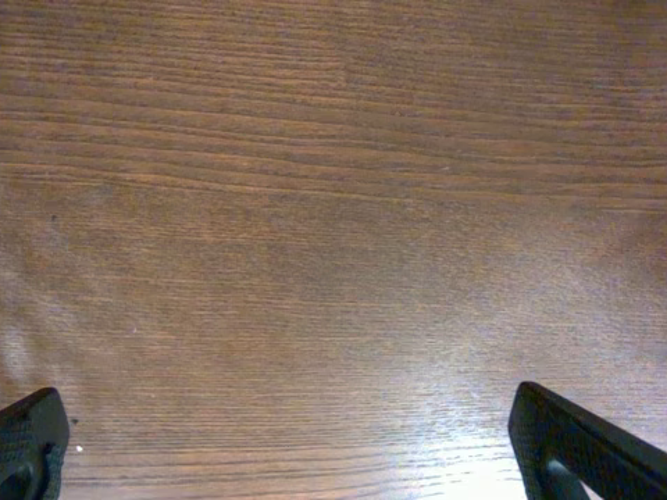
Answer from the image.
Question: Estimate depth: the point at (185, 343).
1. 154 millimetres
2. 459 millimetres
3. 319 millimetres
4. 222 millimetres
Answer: 4.

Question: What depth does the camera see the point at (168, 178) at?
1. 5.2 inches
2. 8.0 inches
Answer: 2.

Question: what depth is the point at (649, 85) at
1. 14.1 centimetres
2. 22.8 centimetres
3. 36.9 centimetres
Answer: 2.

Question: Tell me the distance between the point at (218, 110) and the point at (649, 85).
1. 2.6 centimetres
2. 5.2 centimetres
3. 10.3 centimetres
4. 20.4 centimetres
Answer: 4.

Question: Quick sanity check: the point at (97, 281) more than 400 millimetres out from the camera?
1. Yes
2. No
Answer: 2.

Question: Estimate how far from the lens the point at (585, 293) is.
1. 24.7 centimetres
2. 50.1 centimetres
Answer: 1.

